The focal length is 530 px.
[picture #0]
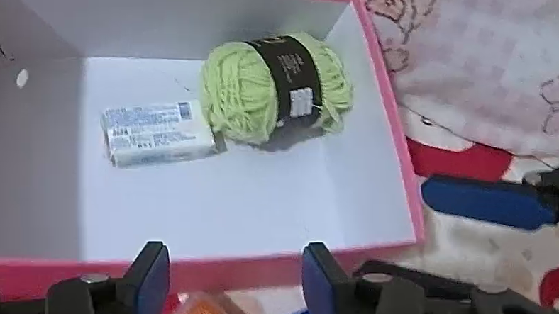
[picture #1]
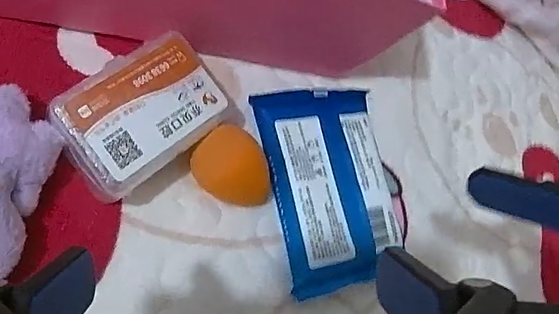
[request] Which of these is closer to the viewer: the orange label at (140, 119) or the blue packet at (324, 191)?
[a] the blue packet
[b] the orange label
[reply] [b]
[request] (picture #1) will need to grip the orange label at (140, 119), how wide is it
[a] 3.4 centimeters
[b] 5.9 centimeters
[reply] [b]
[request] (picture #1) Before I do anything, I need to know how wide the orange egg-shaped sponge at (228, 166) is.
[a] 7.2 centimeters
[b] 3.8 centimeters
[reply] [b]
